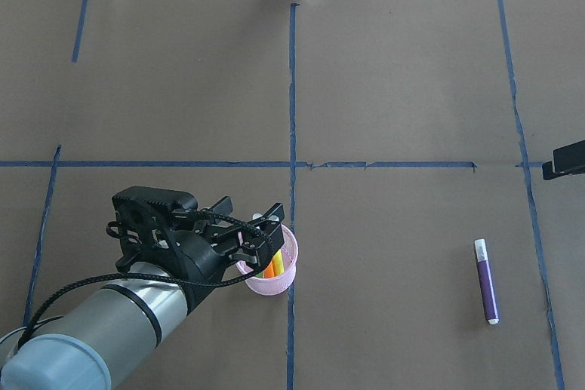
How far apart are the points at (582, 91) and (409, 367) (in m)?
0.599
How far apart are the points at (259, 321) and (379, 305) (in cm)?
18.6
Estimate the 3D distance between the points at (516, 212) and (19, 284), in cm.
80.3
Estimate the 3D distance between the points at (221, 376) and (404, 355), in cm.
27.2
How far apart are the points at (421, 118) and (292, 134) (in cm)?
23.1
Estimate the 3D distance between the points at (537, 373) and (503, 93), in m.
0.488
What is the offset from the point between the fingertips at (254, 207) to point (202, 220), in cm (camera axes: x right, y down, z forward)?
-5.4, 1.8, -5.2
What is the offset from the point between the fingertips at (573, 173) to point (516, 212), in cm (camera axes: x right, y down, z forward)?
0.1, 4.5, 18.5
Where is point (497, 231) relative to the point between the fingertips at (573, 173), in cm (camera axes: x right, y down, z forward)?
-3.5, 7.7, 17.4
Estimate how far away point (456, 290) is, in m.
0.824
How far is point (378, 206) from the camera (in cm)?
87.3
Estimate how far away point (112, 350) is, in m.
0.435
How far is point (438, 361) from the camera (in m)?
0.788
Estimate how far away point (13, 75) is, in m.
0.959
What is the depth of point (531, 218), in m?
0.864
